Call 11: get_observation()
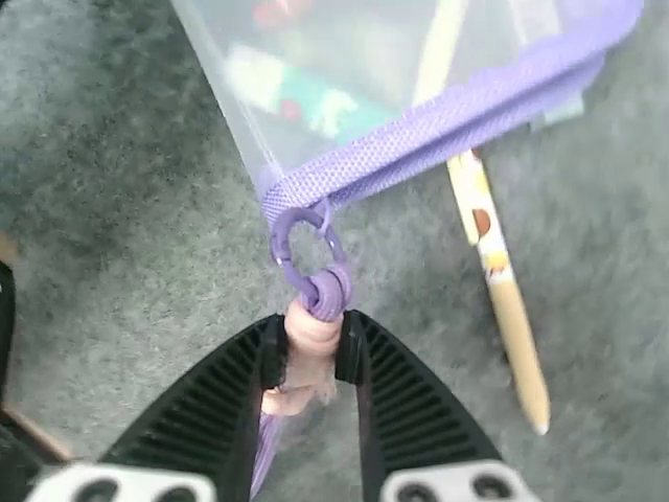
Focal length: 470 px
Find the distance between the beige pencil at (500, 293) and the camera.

About 193 millimetres

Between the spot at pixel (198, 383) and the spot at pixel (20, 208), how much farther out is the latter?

About 99 millimetres

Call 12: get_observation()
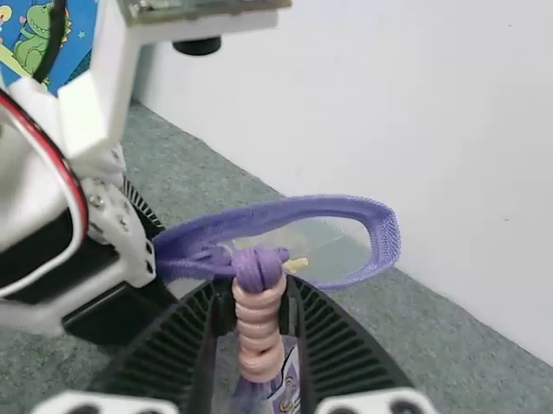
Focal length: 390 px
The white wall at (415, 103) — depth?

About 443 millimetres

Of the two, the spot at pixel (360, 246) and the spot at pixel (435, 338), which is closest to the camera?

The spot at pixel (435, 338)

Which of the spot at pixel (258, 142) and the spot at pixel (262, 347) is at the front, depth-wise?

The spot at pixel (262, 347)

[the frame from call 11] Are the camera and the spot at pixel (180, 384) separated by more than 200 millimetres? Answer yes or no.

No

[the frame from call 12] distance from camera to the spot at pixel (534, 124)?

About 402 millimetres

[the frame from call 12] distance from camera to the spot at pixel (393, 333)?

About 424 millimetres

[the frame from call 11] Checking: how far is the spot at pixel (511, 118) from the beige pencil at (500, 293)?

About 69 millimetres

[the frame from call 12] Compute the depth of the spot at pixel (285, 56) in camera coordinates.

About 483 millimetres

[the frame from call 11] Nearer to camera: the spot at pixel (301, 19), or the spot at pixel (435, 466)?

The spot at pixel (435, 466)

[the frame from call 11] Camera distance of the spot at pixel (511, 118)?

About 184 millimetres

